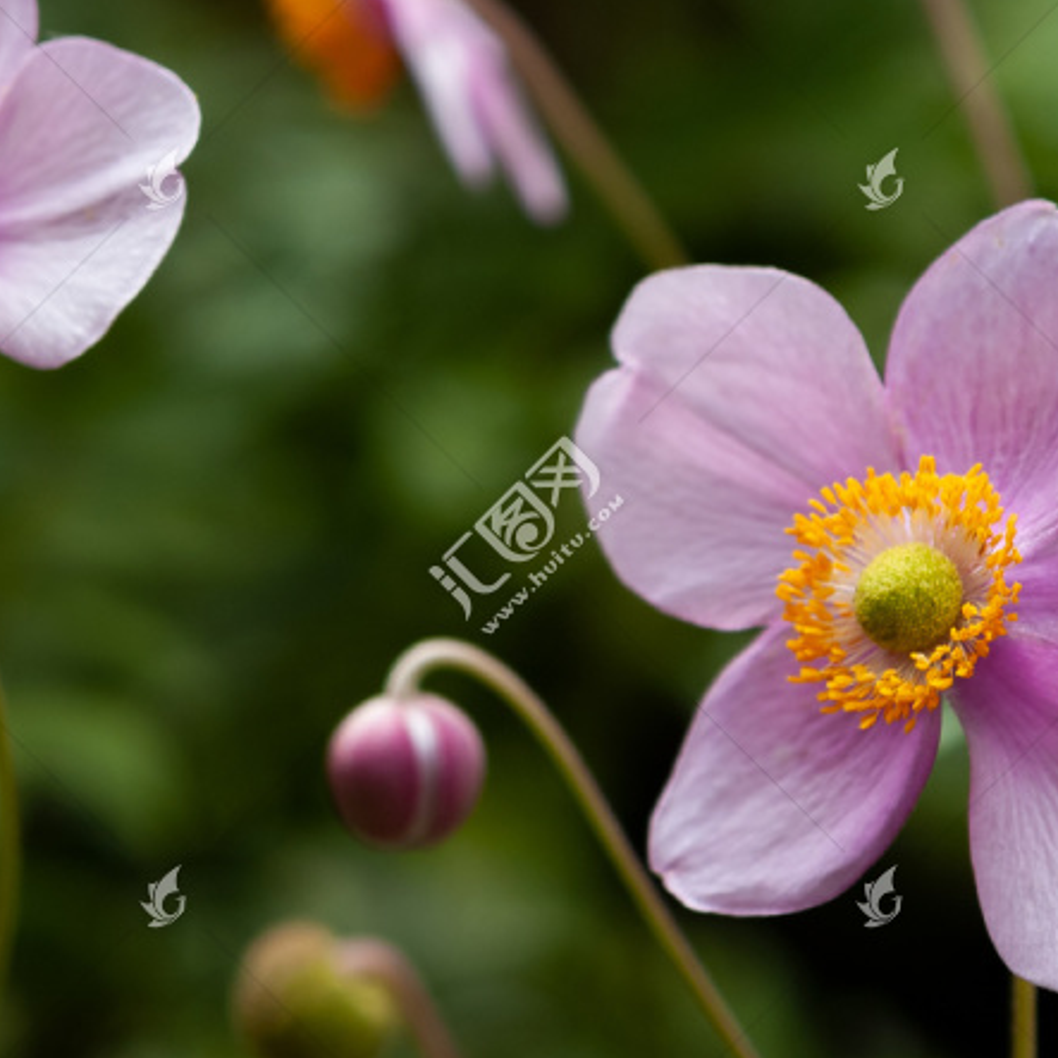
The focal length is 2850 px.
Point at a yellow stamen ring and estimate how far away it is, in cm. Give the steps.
Position in the image: (899, 588)
Edge pixels: (827, 712), (975, 466)
Apparent size = √((975 - 827)² + (712 - 466)²) = 287 px
Actual size ≈ 2.1 cm
Distance = focal length × actual size / apparent size = 2850 × 2.1 / 287 = 20.9 cm
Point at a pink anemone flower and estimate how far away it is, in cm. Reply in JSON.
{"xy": [980, 591], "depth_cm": 20.5}
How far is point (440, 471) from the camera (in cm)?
34.0
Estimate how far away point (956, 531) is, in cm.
20.4
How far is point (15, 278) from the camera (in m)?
0.214
